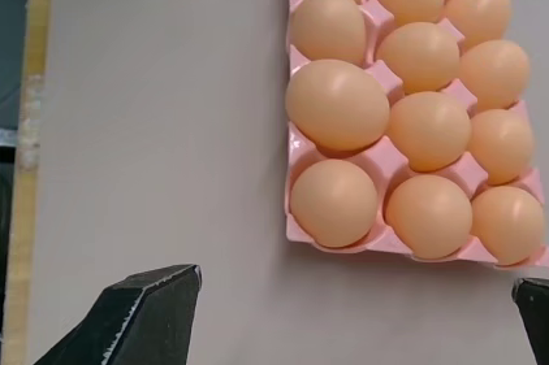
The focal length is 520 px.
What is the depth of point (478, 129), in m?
0.26
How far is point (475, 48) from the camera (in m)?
0.29
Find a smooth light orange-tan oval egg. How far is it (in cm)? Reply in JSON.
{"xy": [509, 218], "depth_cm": 23.9}
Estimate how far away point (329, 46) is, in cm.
25.0
